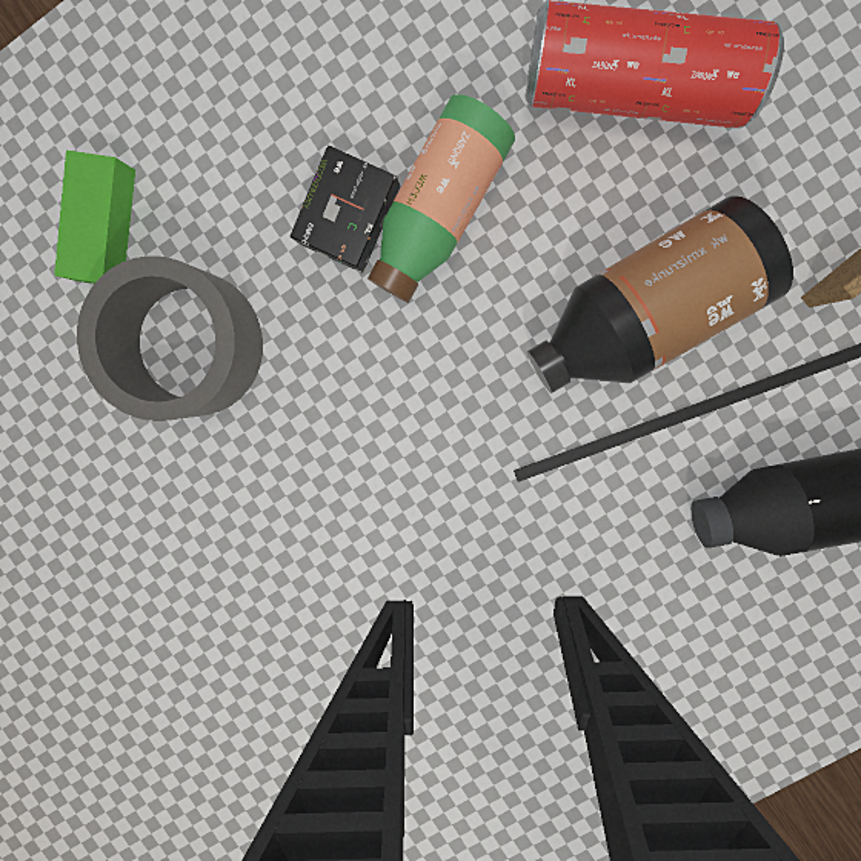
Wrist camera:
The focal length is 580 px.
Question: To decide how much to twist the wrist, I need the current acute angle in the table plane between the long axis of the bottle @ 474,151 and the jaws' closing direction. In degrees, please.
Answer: 59 degrees

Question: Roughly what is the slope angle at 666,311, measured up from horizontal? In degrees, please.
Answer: 8 degrees

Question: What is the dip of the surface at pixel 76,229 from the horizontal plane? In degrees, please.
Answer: 0 degrees

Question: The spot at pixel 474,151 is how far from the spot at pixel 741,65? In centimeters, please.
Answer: 15 centimetres

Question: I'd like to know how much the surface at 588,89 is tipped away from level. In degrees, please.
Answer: 60 degrees

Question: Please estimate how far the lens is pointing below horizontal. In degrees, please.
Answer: 83 degrees

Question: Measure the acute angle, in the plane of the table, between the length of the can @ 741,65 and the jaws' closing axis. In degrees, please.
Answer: 9 degrees

